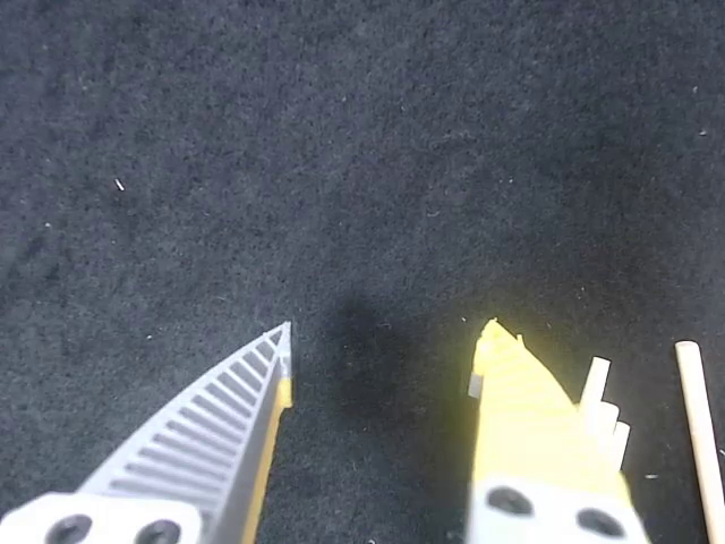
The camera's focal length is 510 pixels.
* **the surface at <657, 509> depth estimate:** 15 centimetres
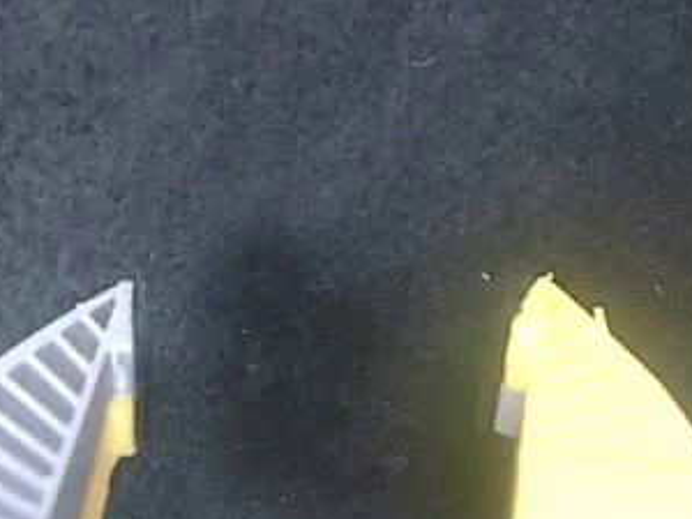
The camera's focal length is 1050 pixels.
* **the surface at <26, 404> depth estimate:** 11 centimetres
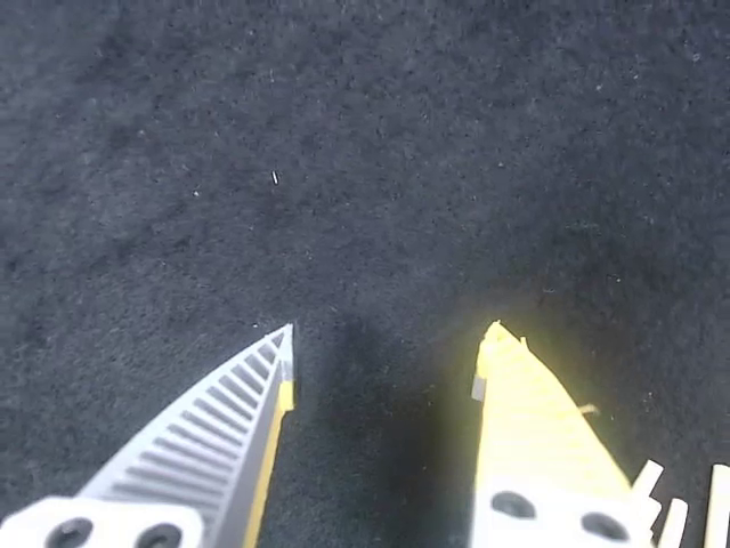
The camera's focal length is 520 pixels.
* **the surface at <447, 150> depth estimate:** 15 centimetres
